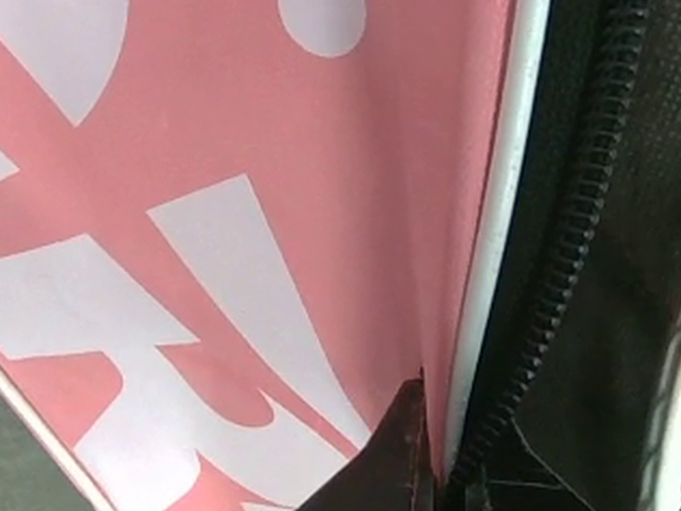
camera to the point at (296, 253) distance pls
It's about 0.21 metres away.

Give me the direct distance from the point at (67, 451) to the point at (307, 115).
~0.11 metres

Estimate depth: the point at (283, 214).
It's 0.21 metres away.

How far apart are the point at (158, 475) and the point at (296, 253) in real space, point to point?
Just about 0.08 metres.

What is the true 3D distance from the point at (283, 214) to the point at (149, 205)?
Best guess: 0.03 metres.

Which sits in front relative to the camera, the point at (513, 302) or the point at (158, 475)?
That's the point at (513, 302).

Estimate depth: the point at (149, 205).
Maybe 0.21 metres.

